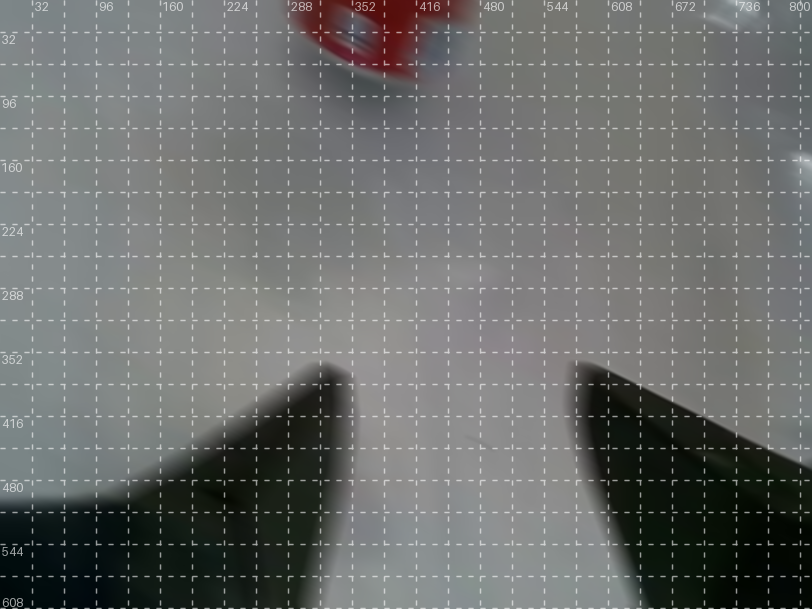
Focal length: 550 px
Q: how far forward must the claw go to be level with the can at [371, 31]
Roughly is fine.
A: 12 cm
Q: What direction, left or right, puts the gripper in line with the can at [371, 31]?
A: left
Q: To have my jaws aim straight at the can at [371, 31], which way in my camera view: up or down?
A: up
